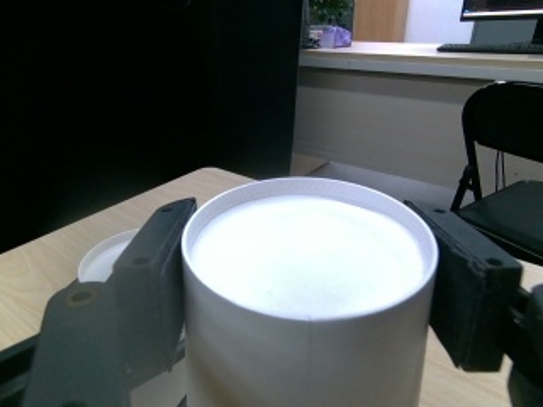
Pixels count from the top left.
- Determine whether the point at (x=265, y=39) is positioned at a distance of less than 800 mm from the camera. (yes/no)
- no
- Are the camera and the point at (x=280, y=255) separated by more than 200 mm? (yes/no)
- no
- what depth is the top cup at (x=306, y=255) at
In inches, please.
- 3.3 in
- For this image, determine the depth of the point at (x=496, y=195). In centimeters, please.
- 103.5 cm
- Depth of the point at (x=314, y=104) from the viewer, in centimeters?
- 169.8 cm
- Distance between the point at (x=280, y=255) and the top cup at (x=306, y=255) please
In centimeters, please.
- 0.6 cm
